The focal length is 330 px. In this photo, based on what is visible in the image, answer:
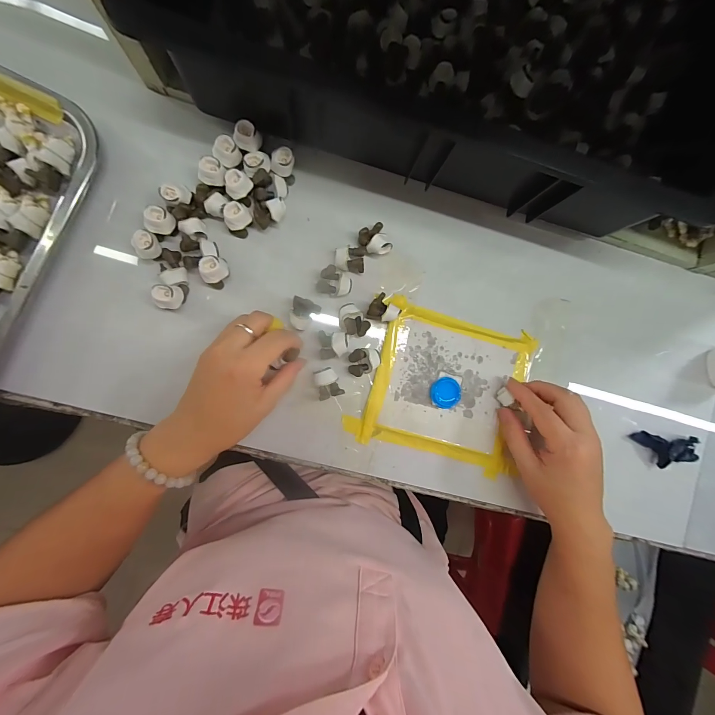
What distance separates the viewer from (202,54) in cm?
26.0

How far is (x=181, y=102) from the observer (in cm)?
29.6

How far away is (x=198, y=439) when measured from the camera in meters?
0.24

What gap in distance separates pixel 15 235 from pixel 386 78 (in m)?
0.33

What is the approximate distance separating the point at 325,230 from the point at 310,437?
0.20 meters

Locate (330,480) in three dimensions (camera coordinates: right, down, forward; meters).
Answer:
(-0.031, 0.142, 0.376)

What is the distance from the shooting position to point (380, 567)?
0.791 feet

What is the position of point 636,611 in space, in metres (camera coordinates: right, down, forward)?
(0.523, 0.476, 0.610)

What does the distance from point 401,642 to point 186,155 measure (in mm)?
422

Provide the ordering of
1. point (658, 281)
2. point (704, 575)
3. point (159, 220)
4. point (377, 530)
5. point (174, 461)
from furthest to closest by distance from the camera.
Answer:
point (704, 575)
point (658, 281)
point (377, 530)
point (159, 220)
point (174, 461)

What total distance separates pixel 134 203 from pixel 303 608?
349 millimetres

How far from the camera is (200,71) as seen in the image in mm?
260

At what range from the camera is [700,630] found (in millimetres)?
556

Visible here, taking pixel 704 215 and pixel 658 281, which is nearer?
pixel 704 215

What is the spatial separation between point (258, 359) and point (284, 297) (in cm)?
8.8

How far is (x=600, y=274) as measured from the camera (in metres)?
0.34

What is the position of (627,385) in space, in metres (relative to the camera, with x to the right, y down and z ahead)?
(0.297, 0.030, 0.357)

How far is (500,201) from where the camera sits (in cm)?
30.8

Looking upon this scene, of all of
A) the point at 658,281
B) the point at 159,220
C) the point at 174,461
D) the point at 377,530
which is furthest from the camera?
the point at 658,281

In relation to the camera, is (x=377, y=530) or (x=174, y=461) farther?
(x=377, y=530)

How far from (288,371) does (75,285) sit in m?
0.20

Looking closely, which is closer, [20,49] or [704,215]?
[704,215]

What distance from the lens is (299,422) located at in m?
0.30
